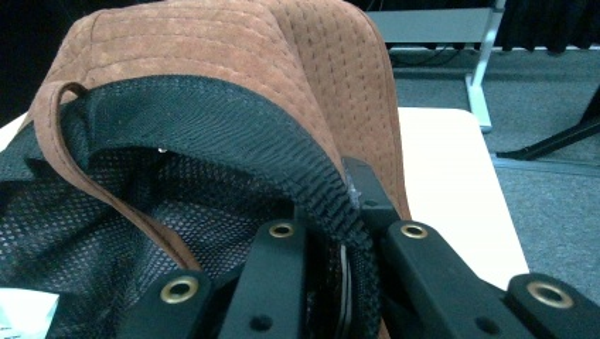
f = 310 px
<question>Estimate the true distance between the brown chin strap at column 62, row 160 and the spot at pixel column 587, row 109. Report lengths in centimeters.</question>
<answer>~147.0cm.</answer>
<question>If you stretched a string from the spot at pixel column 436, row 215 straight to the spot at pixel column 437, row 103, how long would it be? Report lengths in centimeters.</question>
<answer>~137.9cm.</answer>
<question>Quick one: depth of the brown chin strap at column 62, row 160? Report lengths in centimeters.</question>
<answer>~9.1cm.</answer>
